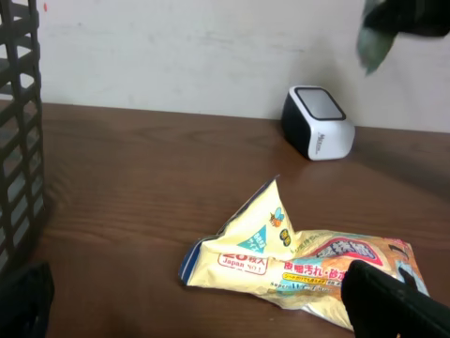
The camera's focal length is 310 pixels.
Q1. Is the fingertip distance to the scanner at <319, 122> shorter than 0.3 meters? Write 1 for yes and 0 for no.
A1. 0

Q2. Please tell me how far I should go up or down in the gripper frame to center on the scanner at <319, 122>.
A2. down 0.071 meters

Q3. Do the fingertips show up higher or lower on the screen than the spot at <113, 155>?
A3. lower

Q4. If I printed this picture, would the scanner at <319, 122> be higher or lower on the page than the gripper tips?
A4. higher

